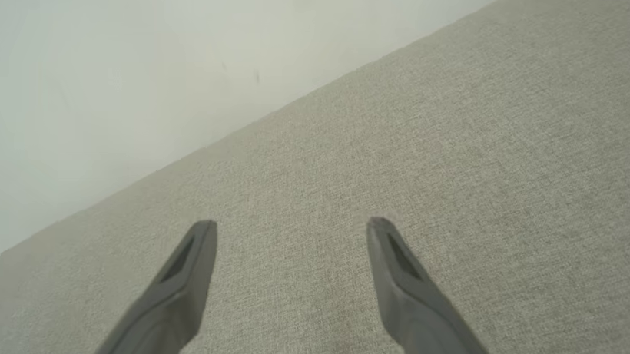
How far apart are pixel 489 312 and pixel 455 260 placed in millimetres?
30

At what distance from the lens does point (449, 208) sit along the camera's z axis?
0.205 metres

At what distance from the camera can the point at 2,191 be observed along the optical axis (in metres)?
0.682

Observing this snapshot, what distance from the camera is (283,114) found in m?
0.416

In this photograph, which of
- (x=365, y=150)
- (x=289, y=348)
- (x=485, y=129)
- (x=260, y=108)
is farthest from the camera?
(x=260, y=108)

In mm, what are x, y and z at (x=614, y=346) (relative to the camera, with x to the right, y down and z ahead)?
(109, 61, 130)

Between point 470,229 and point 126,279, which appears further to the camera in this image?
point 126,279

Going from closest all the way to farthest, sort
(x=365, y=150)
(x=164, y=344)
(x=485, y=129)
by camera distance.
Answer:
(x=164, y=344) → (x=485, y=129) → (x=365, y=150)

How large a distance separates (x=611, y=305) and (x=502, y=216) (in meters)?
0.060

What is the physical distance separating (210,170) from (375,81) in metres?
0.184

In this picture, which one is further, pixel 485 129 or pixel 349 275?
pixel 485 129

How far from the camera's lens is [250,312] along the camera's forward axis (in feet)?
0.694

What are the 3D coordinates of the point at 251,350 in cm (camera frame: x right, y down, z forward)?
(-3.4, 9.4, 19.3)

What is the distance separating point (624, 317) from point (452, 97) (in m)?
0.182

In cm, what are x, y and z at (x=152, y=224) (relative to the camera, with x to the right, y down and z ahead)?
(-15.3, 4.5, 34.8)

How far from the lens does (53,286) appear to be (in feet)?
1.142

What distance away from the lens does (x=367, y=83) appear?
0.367m

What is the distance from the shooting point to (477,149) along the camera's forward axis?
0.751 feet

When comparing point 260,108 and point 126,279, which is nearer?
point 126,279

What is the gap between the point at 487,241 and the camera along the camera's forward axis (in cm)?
18.1

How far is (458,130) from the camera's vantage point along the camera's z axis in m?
0.249

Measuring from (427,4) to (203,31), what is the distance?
0.311 metres

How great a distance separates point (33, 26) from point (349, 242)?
1.919ft
